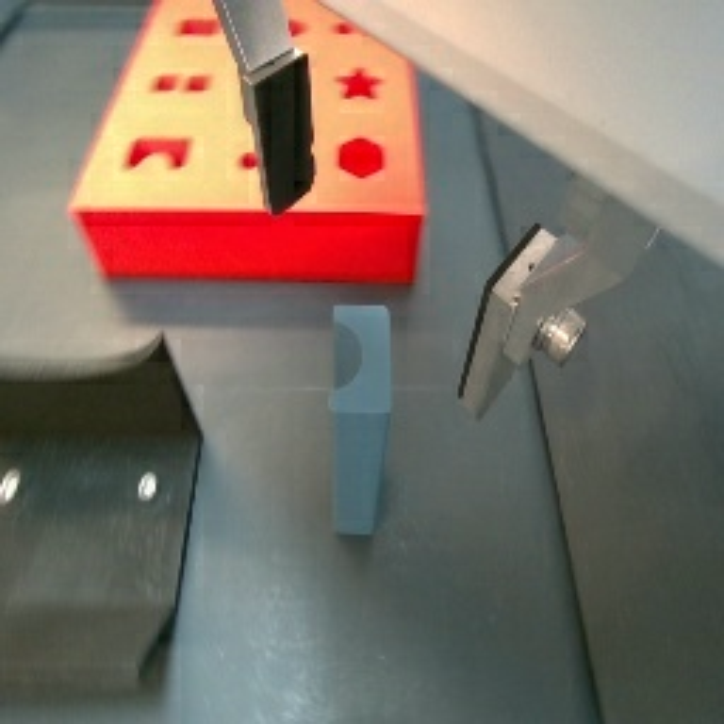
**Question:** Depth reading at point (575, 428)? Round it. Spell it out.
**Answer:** ten inches

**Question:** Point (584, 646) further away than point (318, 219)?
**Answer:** nope

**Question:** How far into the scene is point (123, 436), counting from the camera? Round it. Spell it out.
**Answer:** ten inches

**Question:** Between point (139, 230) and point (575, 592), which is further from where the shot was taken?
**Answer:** point (139, 230)

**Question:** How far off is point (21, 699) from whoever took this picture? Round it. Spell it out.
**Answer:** eight inches

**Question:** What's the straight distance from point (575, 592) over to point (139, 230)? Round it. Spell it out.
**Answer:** twelve inches

